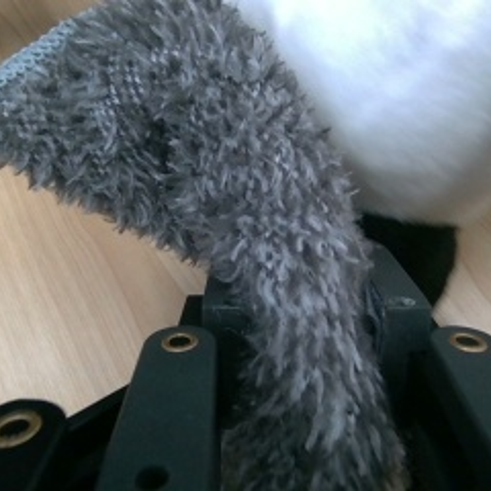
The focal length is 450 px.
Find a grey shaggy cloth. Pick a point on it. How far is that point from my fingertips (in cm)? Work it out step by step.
Where the fingertips would meet: pixel (296, 271), depth: about 11.2 cm
Grey shaggy cloth: pixel (142, 111), depth: about 9.2 cm
Forward = object depth - fingertip depth = 9.2 - 11.2 = -2.0 cm
Right of the fingertips: about -3.4 cm
Down from the fingertips: about -3.4 cm
Total distance = sqrt(forward^2 + right^2 + down^2) = sqrt((-2.0)^2 + (-3.4)^2 + (-3.4)^2) = 5.2 cm
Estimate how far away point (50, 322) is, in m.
0.191
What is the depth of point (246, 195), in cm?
8.5
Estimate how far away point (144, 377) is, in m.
0.063
